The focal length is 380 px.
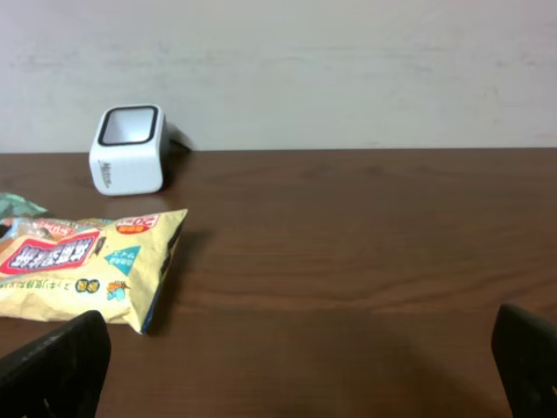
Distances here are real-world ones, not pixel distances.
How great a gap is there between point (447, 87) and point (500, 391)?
0.436 m

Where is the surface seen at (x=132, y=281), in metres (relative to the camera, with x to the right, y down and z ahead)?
(-0.116, 0.058, 0.305)

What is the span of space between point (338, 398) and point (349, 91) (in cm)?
43.4

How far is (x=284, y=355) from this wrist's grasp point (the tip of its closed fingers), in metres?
0.200

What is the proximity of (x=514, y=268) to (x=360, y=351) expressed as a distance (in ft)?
0.588

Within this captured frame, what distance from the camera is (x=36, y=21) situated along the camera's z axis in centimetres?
53.6

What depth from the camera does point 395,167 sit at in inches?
20.96

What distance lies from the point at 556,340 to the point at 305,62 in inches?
20.55

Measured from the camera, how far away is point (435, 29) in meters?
0.502

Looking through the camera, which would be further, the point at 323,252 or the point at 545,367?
the point at 323,252

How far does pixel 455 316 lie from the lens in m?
0.298

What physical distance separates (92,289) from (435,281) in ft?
0.949

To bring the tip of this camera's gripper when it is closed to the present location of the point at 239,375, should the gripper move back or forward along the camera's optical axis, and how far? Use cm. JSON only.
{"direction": "forward", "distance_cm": 17.4}

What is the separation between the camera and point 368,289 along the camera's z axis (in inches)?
13.08

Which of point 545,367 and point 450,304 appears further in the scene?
point 450,304

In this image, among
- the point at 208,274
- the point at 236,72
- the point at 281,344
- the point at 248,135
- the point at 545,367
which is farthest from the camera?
the point at 248,135

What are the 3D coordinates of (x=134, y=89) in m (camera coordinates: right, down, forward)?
(-0.218, -0.180, 0.577)

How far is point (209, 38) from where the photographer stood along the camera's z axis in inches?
20.88

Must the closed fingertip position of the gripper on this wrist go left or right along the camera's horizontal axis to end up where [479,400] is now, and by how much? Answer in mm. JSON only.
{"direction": "right", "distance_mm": 128}

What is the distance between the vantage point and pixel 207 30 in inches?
20.67

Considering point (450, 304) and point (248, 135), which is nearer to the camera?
point (450, 304)

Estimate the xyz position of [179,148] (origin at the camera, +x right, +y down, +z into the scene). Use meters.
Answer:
(-0.161, -0.100, 0.623)

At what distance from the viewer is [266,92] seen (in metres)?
0.564

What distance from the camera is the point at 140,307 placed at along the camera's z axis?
0.973ft

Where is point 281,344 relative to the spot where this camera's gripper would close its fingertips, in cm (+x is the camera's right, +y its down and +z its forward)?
(-0.2, 6.9, 19.4)

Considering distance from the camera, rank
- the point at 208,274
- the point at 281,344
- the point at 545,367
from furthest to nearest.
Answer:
the point at 208,274, the point at 281,344, the point at 545,367

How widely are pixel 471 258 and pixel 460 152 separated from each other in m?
0.261
